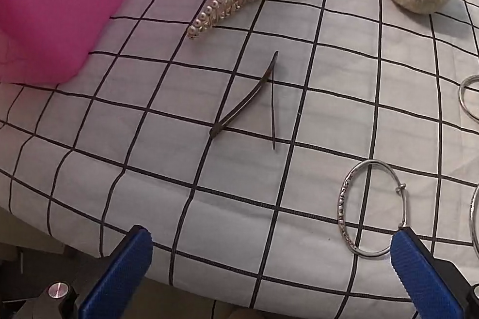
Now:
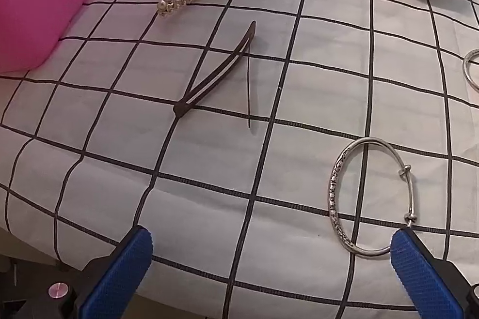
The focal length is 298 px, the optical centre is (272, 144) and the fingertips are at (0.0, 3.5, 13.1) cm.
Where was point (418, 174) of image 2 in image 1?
[411, 190]
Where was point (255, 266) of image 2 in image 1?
[276, 263]
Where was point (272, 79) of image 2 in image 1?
[292, 105]
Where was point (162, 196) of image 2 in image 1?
[201, 206]
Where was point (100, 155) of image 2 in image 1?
[142, 169]
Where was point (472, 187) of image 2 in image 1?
[457, 202]
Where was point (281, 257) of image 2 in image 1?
[298, 256]
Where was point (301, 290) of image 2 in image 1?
[313, 283]
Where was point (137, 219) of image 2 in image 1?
[180, 226]
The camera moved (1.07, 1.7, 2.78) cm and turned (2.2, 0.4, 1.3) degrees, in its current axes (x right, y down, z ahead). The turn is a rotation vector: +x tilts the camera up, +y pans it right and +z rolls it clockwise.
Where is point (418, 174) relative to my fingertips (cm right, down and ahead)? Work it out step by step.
In image 1: (411, 190)
Lens distortion: too large to triangulate
Depth ~ 13.3 cm
Right of the camera ~ 7.1 cm
Down from the camera ~ 1.5 cm
Offset = (right, down, depth) - fingertips = (7.1, 1.5, 13.3) - (0.0, 3.5, 13.1) = (7.1, -2.0, 0.2) cm
If I closed now, would that point be between the fingertips? no
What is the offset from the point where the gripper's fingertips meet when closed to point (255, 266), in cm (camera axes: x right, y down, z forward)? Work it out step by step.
In image 1: (276, 263)
Lens distortion: too large to triangulate
Depth ~ 11.5 cm
Right of the camera ~ -0.7 cm
Down from the camera ~ 5.0 cm
Offset = (right, down, depth) - fingertips = (-0.7, 5.0, 11.5) - (0.0, 3.5, 13.1) = (-0.7, 1.5, -1.6) cm
If I closed now, would that point be between the fingertips? maybe
